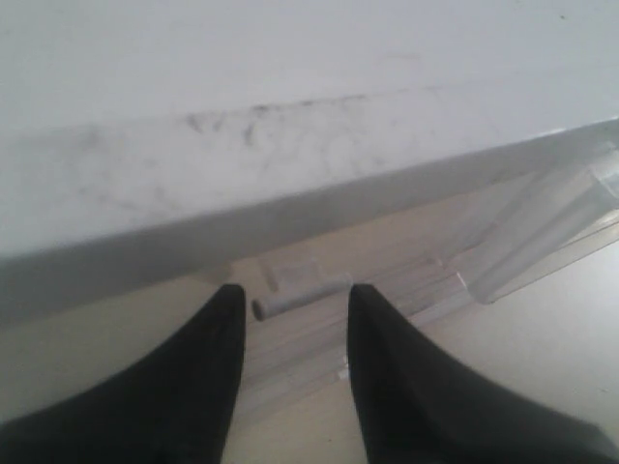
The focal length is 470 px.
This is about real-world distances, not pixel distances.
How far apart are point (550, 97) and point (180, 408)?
0.365 feet

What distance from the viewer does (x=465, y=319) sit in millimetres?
382

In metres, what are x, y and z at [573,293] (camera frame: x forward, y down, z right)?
(0.435, 0.075, 0.240)

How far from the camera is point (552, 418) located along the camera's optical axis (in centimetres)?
6.1

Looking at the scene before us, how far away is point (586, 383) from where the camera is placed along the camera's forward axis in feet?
1.246

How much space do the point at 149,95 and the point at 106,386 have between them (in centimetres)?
4.5

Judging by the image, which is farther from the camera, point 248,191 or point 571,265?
point 571,265

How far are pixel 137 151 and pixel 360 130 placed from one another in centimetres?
3.9

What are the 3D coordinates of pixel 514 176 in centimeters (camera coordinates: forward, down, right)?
(12.5, -0.9, 5.4)

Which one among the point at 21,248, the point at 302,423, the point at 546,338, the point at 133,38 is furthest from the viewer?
the point at 546,338

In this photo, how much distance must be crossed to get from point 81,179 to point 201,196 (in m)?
0.015

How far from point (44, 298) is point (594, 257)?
520 mm

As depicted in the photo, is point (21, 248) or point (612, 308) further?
point (612, 308)

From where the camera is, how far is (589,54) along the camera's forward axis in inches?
5.99

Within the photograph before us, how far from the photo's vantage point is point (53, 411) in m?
0.059

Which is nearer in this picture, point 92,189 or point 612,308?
point 92,189

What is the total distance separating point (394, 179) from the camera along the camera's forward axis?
8.7cm

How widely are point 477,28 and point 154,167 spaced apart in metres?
0.109

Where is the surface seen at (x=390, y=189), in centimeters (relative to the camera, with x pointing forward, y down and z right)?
(9.0, -0.4, 1.6)

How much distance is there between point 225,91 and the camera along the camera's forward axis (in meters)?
0.084

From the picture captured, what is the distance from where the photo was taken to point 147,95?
78 millimetres

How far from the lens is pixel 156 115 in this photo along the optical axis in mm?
74

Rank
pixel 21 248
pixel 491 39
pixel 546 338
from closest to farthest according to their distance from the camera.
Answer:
pixel 21 248 < pixel 491 39 < pixel 546 338
